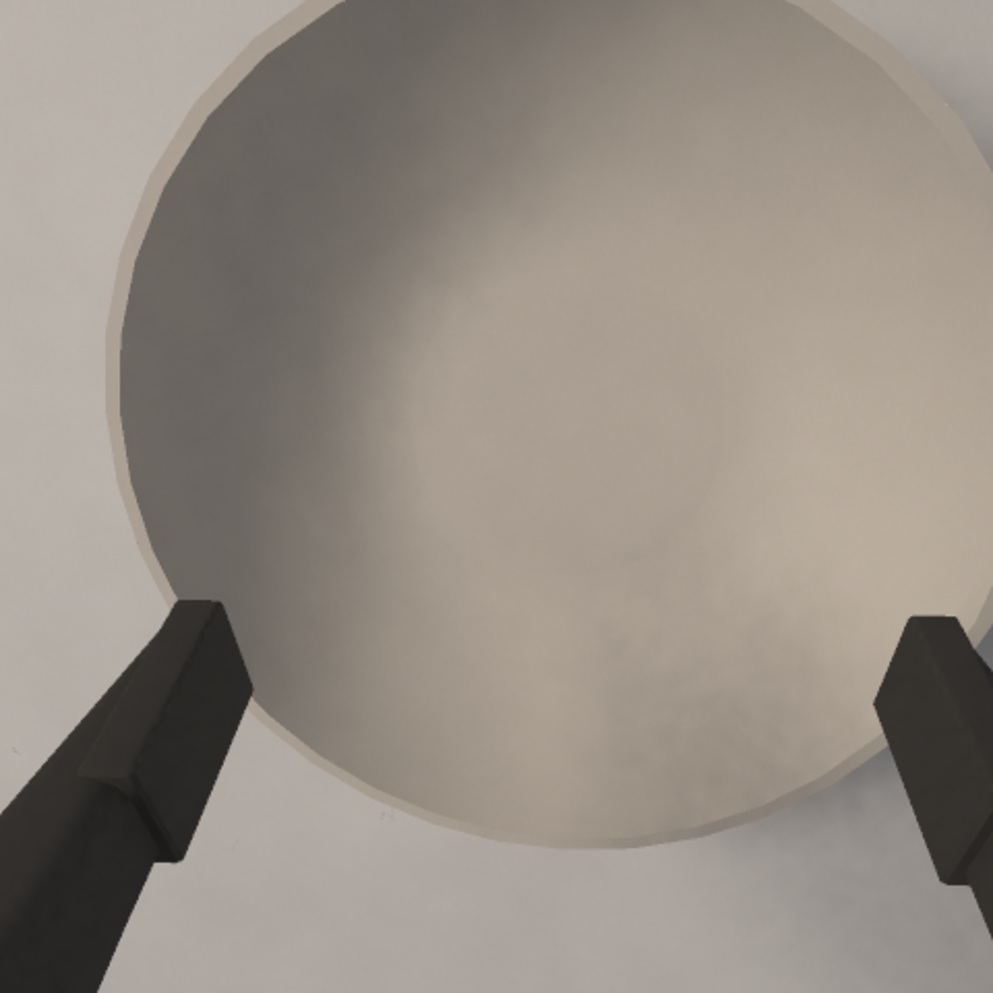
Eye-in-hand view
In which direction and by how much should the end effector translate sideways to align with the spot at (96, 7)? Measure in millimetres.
left: 102 millimetres

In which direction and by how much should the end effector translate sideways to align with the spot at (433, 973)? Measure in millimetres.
left: 39 millimetres

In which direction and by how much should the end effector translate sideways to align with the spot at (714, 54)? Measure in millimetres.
right: 24 millimetres

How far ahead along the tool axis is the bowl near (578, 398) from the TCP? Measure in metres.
0.078 metres

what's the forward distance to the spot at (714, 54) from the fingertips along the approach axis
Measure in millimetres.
74 millimetres

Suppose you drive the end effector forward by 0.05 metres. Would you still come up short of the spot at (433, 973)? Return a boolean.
false

